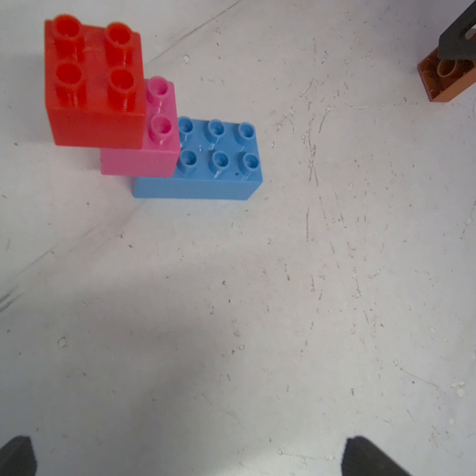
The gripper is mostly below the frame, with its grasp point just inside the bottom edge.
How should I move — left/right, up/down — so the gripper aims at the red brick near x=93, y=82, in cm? 3.2 cm left and 9.5 cm up to line up with the red brick near x=93, y=82.
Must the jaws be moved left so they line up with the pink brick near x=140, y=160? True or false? true
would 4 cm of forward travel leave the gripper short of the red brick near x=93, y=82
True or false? true
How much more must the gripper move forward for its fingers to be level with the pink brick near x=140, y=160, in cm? Close to 7.4 cm.
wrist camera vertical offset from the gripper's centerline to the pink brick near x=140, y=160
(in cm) That's 6.9 cm up, gripper frame.
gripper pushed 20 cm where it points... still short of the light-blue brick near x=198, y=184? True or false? false
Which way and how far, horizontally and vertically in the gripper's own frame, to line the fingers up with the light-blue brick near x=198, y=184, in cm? To center the light-blue brick near x=198, y=184 on the tool axis, the gripper moves 0.3 cm right and 5.6 cm up.
